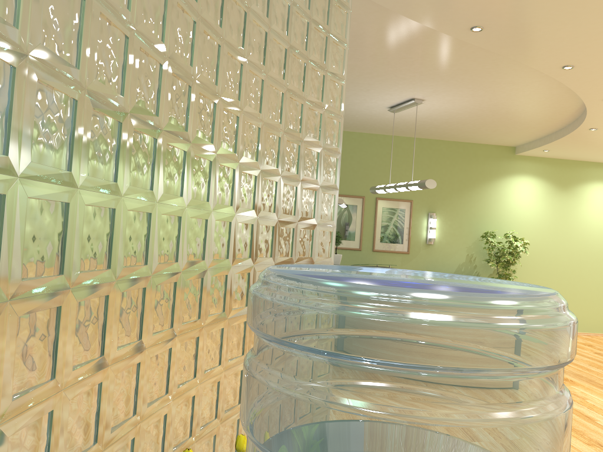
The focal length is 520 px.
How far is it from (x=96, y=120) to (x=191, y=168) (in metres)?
0.54

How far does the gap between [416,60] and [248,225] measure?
4.19 meters

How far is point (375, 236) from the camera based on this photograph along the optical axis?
9.59 metres

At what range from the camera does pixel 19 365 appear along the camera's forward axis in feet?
2.92

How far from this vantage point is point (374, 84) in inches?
259

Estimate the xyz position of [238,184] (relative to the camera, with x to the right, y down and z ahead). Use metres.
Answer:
(-0.24, -0.16, 2.01)

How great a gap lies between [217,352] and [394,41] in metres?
4.11

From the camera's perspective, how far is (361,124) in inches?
352

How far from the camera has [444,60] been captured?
5.57 m

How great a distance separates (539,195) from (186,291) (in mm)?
9679

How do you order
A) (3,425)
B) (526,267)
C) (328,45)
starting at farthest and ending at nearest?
(526,267)
(328,45)
(3,425)

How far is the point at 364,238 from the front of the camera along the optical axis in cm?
959

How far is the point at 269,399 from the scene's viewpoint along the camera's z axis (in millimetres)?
423

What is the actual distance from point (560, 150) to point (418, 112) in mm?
3172

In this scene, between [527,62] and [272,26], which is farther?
[527,62]

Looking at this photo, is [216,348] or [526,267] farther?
[526,267]

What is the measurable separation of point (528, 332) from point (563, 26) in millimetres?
4567

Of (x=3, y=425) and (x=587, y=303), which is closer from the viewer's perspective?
(x=3, y=425)

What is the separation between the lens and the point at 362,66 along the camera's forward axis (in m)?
5.94

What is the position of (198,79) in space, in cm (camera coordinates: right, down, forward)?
(-33, -46, 165)

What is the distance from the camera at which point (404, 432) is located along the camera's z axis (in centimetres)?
36

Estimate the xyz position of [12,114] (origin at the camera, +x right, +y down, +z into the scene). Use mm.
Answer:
(-453, -175, 819)

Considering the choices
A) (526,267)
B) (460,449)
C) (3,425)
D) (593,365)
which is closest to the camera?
(460,449)
